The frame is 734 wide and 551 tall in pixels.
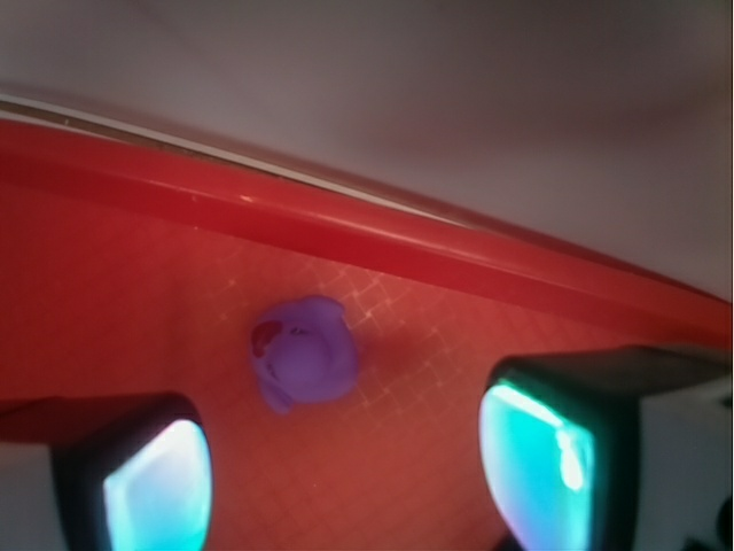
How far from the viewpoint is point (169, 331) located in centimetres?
14.6

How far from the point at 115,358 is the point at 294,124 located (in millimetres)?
118

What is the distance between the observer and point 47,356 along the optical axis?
0.141 m

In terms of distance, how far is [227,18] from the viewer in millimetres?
153

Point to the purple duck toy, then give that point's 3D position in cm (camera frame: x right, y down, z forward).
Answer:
(303, 351), at (-1.8, 2.8, 14.9)

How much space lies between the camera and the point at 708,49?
6.29 inches

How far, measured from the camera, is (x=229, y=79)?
15.4 cm

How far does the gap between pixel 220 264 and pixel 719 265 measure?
0.231 m

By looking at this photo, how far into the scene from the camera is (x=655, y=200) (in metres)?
0.165

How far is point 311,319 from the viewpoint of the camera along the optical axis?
151 millimetres

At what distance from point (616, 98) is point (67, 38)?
0.248 m

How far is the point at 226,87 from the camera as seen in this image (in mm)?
154

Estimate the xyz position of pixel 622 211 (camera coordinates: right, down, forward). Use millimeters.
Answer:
(124, -31, 164)

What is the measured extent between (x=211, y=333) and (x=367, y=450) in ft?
0.254

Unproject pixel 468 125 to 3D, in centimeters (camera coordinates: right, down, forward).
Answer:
(5.1, -6.7, 16.0)
